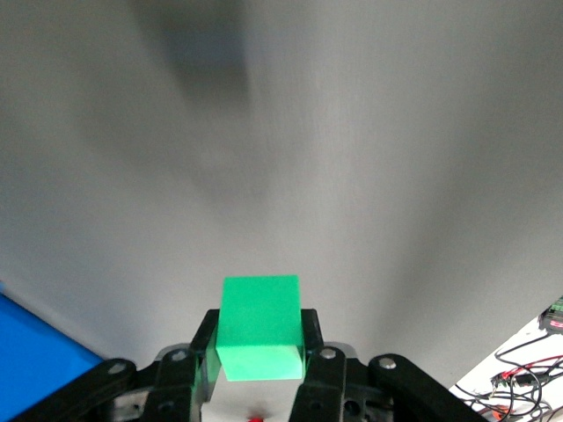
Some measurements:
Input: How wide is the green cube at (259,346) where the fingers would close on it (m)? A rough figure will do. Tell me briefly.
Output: Looks like 0.03 m.
